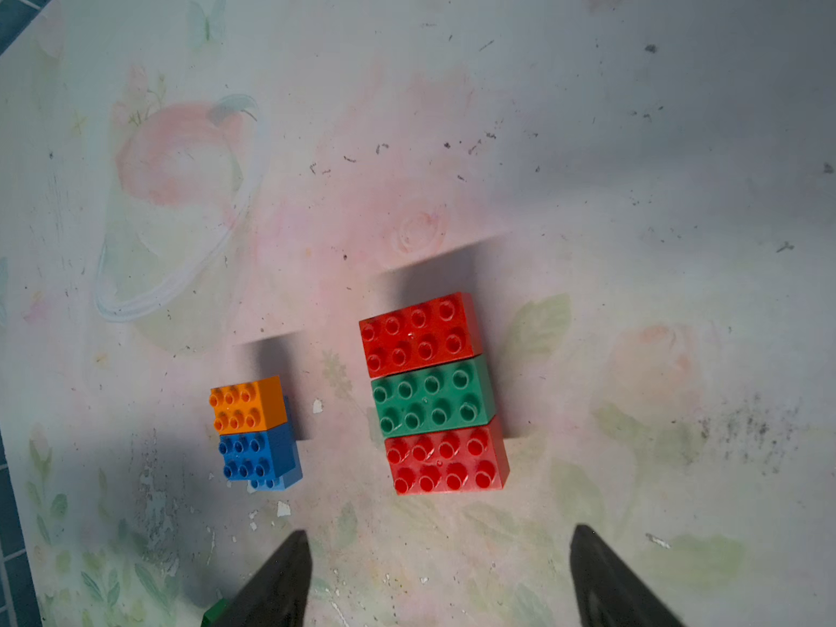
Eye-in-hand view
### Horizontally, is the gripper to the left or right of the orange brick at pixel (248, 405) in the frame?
right

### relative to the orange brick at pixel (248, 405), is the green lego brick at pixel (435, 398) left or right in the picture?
right

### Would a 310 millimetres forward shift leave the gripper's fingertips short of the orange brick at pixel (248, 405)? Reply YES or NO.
NO.

